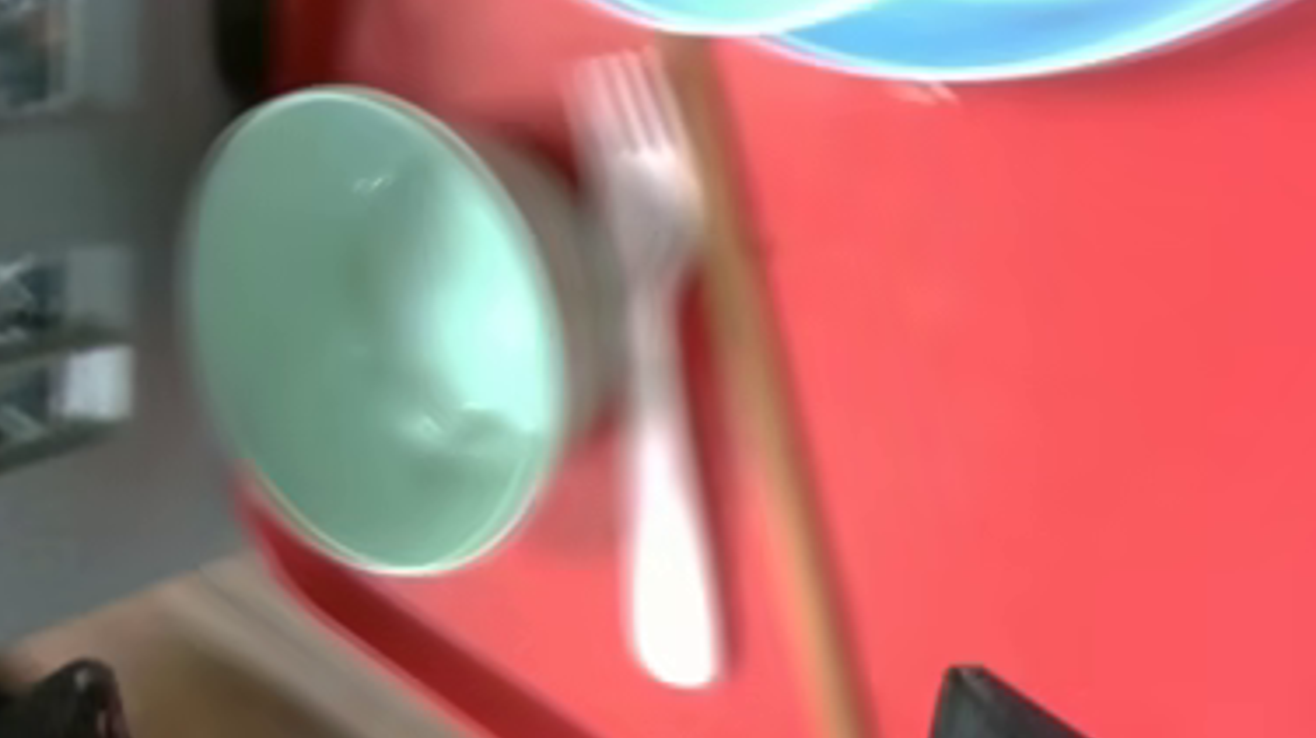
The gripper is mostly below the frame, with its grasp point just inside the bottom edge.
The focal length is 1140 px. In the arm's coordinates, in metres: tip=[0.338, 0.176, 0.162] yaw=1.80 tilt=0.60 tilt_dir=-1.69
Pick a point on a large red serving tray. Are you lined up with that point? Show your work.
Large red serving tray: at (1216, 292)
Going straight down, the gripper lands at: (974, 308)
Error right in the picture ≈ 0.042 m
Error up in the picture ≈ 0.009 m
Picture right, in the arm's axes = (cos(yaw), sin(yaw)) = (cos(1.80), sin(1.80)) = (-0.227, 0.974)
Picture up, in the arm's axes = (-sin(yaw), cos(yaw)) = (-0.974, -0.227)
Move = error right * picture right + error up * picture up = 0.042 * (-0.227, 0.974) + 0.009 * (-0.974, -0.227) = (-0.018, 0.039) m
New position = tip + move = (0.338, 0.176) + (-0.018, 0.039) = (0.320, 0.215) m
Length of the move = sqrt((-0.018)^2 + 0.039^2) = 0.043 m
Lined up (within 0.02 m)? 0.043 >= 0.02, so no
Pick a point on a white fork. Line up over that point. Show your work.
White fork: at (642, 176)
Going straight down, the gripper lands at: (974, 308)
Error right in the picture ≈ -0.077 m
Error up in the picture ≈ 0.022 m
Picture right, in the arm's axes = (cos(yaw), sin(yaw)) = (cos(1.80), sin(1.80)) = (-0.227, 0.974)
Picture up, in the arm's axes = (-sin(yaw), cos(yaw)) = (-0.974, -0.227)
Move = error right * picture right + error up * picture up = -0.077 * (-0.227, 0.974) + 0.022 * (-0.974, -0.227) = (-0.004, -0.080) m
New position = tip + move = (0.338, 0.176) + (-0.004, -0.080) = (0.334, 0.096) m
Length of the move = sqrt((-0.004)^2 + (-0.080)^2) = 0.080 m
Lined up already (within 0.02 m)? 0.080 >= 0.02, so no
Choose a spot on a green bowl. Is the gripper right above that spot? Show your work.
Green bowl: at (390, 274)
Going straight down, the gripper lands at: (974, 308)
Error right in the picture ≈ -0.158 m
Error up in the picture ≈ -0.012 m, after correcting for the viewing angle (in raw pixels, the point is above the landing spot)
Picture right, in the arm's axes = (cos(yaw), sin(yaw)) = (cos(1.80), sin(1.80)) = (-0.227, 0.974)
Picture up, in the arm's axes = (-sin(yaw), cos(yaw)) = (-0.974, -0.227)
Move = error right * picture right + error up * picture up = -0.158 * (-0.227, 0.974) + (-0.012) * (-0.974, -0.227) = (0.048, -0.151) m
New position = tip + move = (0.338, 0.176) + (0.048, -0.151) = (0.386, 0.025) m
Length of the move = sqrt(0.048^2 + (-0.151)^2) = 0.158 m
Lined up (within 0.02 m)? 0.158 >= 0.02, so no
